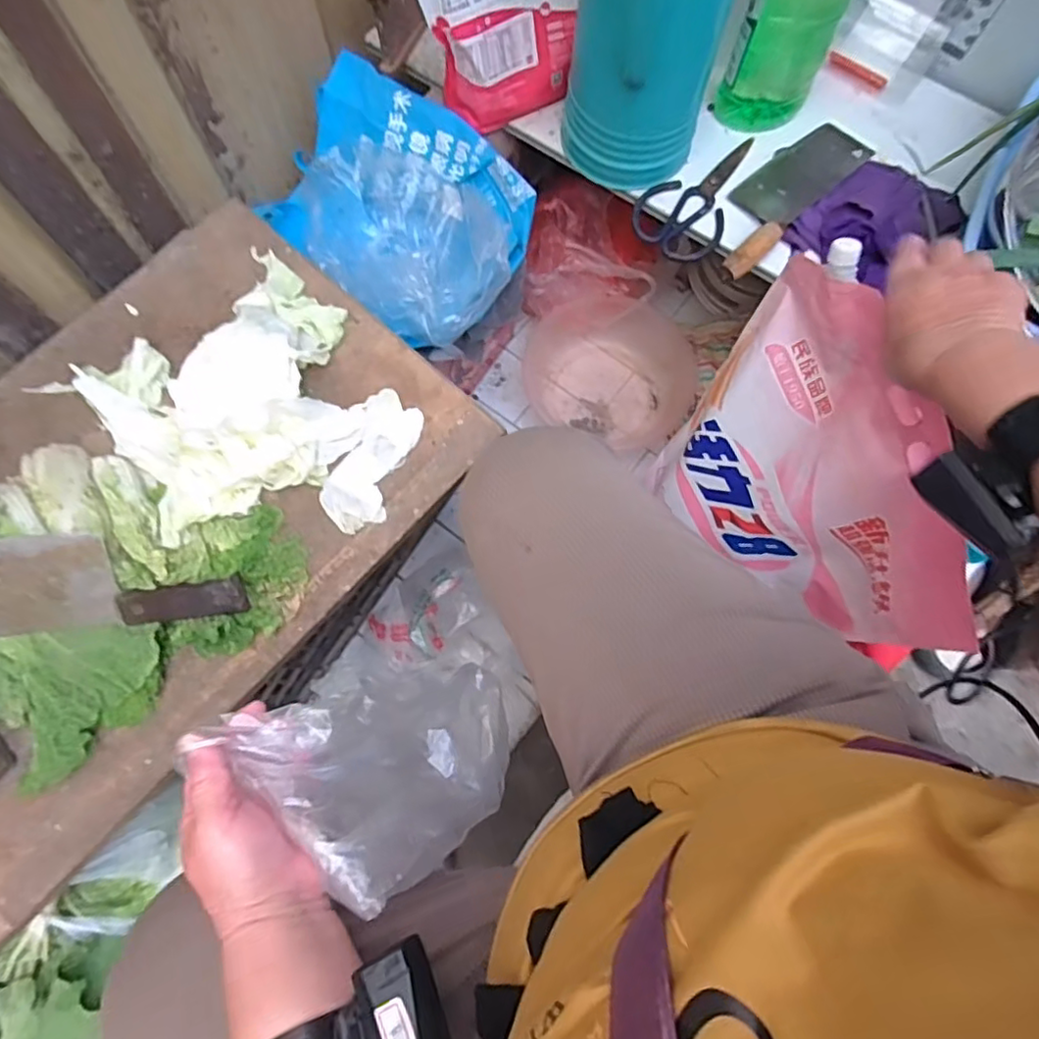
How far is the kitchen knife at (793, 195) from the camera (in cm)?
70.1
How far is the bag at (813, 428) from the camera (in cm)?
63.3
